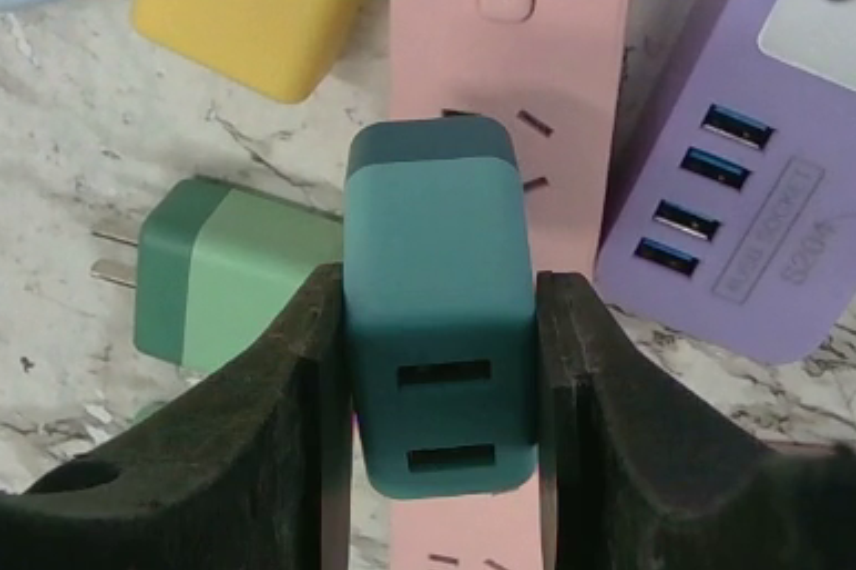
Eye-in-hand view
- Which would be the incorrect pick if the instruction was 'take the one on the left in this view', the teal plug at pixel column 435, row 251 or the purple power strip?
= the purple power strip
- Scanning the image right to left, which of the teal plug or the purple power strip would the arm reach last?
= the teal plug
